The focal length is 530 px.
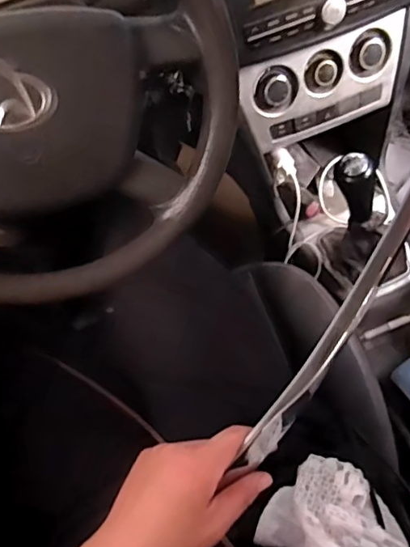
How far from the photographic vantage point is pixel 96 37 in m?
0.437

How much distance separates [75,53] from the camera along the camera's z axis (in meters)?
0.438

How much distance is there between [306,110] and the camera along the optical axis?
72.0cm

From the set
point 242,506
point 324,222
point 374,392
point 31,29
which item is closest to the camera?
point 242,506

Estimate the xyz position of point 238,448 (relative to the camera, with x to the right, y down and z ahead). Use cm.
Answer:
(2.5, 12.7, 37.3)

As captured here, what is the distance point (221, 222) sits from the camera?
91.4 centimetres

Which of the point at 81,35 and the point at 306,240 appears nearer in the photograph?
the point at 81,35

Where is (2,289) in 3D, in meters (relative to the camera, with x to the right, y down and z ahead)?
(-0.191, 0.017, 0.522)

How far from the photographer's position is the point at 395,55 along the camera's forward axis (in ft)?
2.321

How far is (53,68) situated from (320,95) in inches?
15.56

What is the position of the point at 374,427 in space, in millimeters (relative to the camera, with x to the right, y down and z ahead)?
(210, 190, 626)

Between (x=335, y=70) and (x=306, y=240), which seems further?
(x=306, y=240)

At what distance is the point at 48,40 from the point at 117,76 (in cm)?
5.6

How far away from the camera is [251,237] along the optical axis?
91.7 cm

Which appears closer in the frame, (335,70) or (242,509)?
(242,509)

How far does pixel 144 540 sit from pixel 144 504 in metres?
0.022

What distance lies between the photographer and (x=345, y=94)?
2.366 feet

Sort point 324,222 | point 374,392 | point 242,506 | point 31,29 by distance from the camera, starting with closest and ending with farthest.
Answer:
1. point 242,506
2. point 31,29
3. point 374,392
4. point 324,222

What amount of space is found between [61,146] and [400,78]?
49.6cm

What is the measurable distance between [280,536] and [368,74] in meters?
0.590

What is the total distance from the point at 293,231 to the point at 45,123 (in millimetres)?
447

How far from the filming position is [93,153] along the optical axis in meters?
0.467

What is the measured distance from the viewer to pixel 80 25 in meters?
0.434
